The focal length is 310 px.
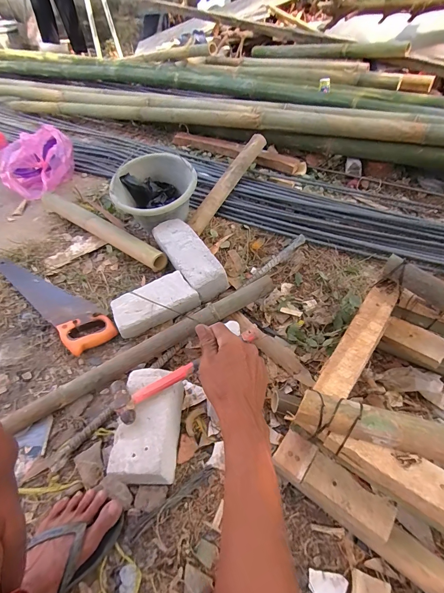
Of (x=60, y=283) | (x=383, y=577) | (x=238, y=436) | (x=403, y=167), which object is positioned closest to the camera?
(x=238, y=436)

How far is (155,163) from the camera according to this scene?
0.99m

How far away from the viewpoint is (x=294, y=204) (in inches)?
42.46

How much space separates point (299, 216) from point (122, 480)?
89.5 cm

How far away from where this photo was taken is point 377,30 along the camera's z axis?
140.3 cm

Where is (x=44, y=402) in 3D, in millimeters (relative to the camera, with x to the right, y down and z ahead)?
(-387, 232, 674)

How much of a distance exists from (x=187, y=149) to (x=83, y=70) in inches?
43.82

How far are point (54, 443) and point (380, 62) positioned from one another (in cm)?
189.2

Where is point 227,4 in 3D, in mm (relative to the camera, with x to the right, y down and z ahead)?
(38, -1928, 2046)

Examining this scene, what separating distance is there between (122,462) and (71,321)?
0.41m

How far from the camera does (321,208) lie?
1.06 metres

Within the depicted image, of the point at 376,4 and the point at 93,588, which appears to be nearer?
the point at 93,588

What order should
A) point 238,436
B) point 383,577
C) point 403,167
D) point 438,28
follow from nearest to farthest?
point 238,436
point 383,577
point 403,167
point 438,28

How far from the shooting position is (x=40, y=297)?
89.9 centimetres

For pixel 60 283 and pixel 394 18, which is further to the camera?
pixel 394 18

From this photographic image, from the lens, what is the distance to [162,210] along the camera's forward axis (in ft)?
2.91

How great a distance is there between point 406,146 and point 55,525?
53.56 inches

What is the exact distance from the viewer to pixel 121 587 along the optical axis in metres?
0.51

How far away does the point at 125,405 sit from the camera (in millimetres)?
576

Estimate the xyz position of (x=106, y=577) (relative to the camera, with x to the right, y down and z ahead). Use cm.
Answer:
(-19.7, 47.8, 52.7)

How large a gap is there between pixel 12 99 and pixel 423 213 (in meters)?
2.33

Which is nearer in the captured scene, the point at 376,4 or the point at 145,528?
the point at 145,528

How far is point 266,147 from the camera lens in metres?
1.25
